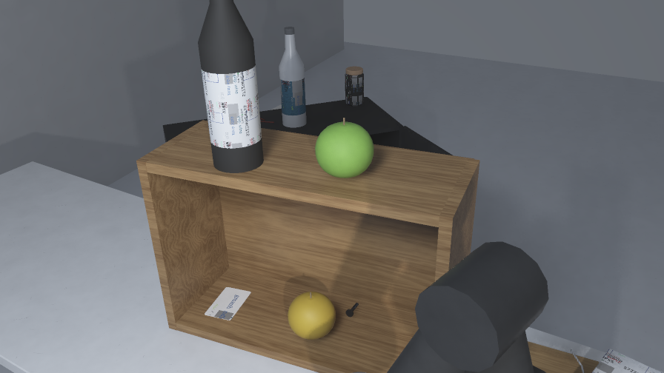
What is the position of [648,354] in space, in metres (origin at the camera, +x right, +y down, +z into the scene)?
(1.080, 0.572, 2.014)

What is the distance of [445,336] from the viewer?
48.0 centimetres

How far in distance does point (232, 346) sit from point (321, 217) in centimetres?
27.3

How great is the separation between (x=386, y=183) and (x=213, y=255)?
0.457 metres

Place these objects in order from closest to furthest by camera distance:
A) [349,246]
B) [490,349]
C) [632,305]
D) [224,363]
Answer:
[490,349], [224,363], [349,246], [632,305]

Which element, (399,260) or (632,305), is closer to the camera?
(399,260)

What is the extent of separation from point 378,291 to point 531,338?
0.278m

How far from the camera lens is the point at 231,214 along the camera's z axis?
113.8 cm

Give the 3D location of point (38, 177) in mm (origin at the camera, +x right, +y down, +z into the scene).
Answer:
(-817, -26, 1644)

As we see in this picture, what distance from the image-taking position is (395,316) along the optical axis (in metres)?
1.060

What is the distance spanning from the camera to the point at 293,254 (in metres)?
1.119

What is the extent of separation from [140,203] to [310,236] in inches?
24.01

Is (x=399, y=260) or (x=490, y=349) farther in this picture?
(x=399, y=260)

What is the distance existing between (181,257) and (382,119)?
1.011 meters

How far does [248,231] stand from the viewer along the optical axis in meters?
1.139

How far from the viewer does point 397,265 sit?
40.74 inches

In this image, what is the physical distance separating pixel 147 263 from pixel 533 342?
0.784 m

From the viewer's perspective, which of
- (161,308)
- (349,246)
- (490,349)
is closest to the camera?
(490,349)

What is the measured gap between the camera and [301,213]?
1.068 meters

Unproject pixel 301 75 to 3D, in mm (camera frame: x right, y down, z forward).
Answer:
(-93, -337, 1787)

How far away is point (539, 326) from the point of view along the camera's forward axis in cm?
214.8

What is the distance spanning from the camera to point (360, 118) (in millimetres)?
1910
